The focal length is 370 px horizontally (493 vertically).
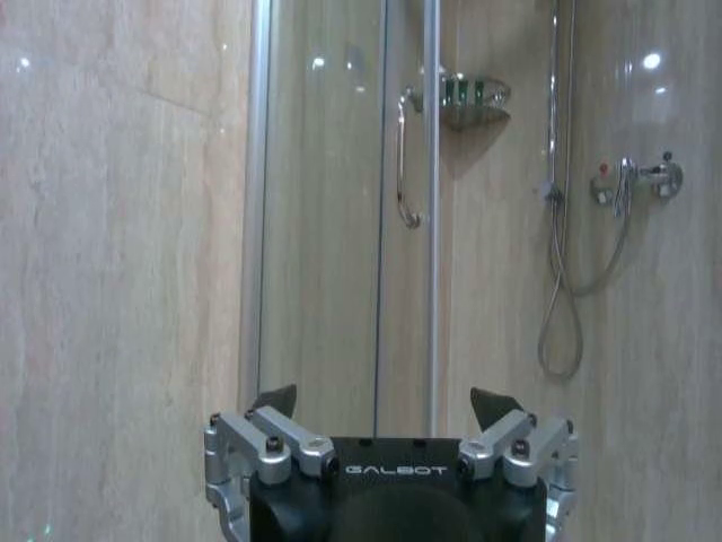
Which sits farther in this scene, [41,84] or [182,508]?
[182,508]

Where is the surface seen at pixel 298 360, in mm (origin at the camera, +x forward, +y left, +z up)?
(730, 137, -130)

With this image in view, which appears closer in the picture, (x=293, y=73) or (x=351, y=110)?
(x=351, y=110)

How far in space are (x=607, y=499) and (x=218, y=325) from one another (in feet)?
3.700

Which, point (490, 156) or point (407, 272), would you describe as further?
point (490, 156)

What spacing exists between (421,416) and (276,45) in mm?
696

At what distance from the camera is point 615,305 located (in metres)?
1.074

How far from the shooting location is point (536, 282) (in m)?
1.230

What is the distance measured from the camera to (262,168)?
0.825 metres

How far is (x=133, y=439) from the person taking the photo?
26.90 inches

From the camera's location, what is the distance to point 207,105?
774 mm

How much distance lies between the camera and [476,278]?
4.519ft

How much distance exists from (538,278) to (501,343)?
0.212 metres

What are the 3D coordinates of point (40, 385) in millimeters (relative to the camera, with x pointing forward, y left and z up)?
(591, 531, -136)

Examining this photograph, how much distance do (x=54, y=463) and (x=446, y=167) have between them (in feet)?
4.081

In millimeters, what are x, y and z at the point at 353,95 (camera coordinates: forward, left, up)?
(656, 25, 239)

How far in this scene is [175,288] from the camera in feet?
2.407

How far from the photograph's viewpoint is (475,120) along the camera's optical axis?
139.4 centimetres

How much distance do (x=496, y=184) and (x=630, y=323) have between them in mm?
541

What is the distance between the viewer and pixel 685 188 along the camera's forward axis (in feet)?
3.225

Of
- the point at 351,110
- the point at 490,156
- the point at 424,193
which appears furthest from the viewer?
the point at 490,156

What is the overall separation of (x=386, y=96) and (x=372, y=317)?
262 mm

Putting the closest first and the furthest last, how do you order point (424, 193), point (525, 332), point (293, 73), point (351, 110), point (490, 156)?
point (424, 193) < point (351, 110) < point (293, 73) < point (525, 332) < point (490, 156)
